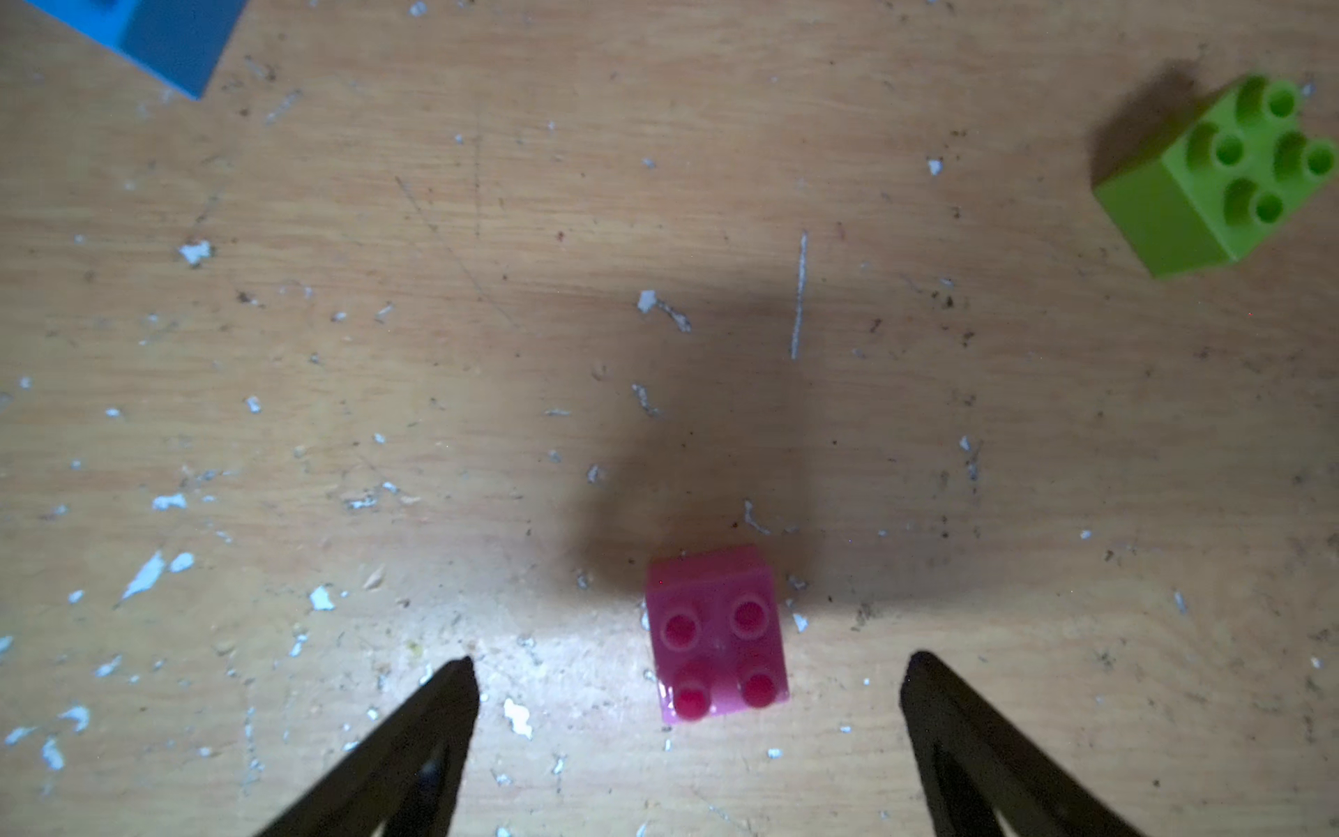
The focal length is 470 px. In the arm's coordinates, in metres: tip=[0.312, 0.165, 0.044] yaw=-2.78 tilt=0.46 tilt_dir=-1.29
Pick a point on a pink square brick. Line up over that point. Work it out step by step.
Pink square brick: pixel (717, 638)
Where the gripper would land: (676, 651)
Gap right in the picture ≈ 0.009 m
Gap up in the picture ≈ 0.001 m
Picture right, in the arm's axes = (cos(yaw), sin(yaw)) = (cos(-2.78), sin(-2.78)) = (-0.935, -0.354)
Picture up, in the arm's axes = (-sin(yaw), cos(yaw)) = (0.354, -0.935)
Move = gap right × picture right + gap up × picture up = 0.009 × (-0.935, -0.354) + 0.001 × (0.354, -0.935) = (-0.008, -0.004) m
New position = tip + move = (0.312, 0.165) + (-0.008, -0.004) = (0.304, 0.161) m
Distance to move = √((-0.008)² + (-0.004)²) = 0.009 m
Lined up already (within 0.02 m)? 0.009 < 0.02, so yes
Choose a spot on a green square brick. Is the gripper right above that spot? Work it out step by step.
Green square brick: pixel (1218, 181)
Where the gripper would land: (676, 651)
Gap right in the picture ≈ 0.130 m
Gap up in the picture ≈ 0.105 m
Picture right, in the arm's axes = (cos(yaw), sin(yaw)) = (cos(-2.78), sin(-2.78)) = (-0.935, -0.354)
Picture up, in the arm's axes = (-sin(yaw), cos(yaw)) = (0.354, -0.935)
Move = gap right × picture right + gap up × picture up = 0.130 × (-0.935, -0.354) + 0.105 × (0.354, -0.935) = (-0.084, -0.144) m
New position = tip + move = (0.312, 0.165) + (-0.084, -0.144) = (0.228, 0.021) m
Distance to move = √((-0.084)² + (-0.144)²) = 0.167 m
Lined up (within 0.02 m)? 0.167 ≥ 0.02, so no
